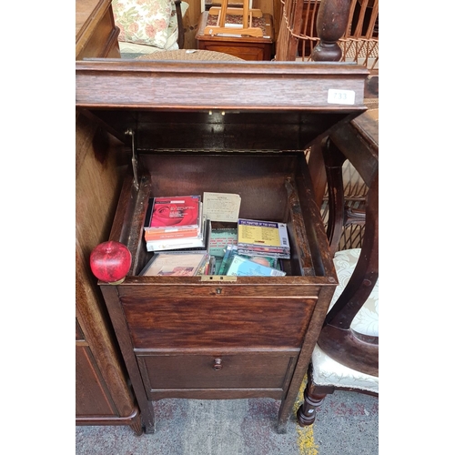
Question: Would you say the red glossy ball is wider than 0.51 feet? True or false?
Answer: False

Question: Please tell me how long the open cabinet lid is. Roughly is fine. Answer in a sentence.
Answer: The overall length of the open cabinet lid works out to 2 feet.

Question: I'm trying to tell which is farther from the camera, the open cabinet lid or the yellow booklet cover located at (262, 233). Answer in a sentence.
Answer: Between the open cabinet lid and the yellow booklet cover located at (262, 233), the more distant from the lens is the yellow booklet cover.

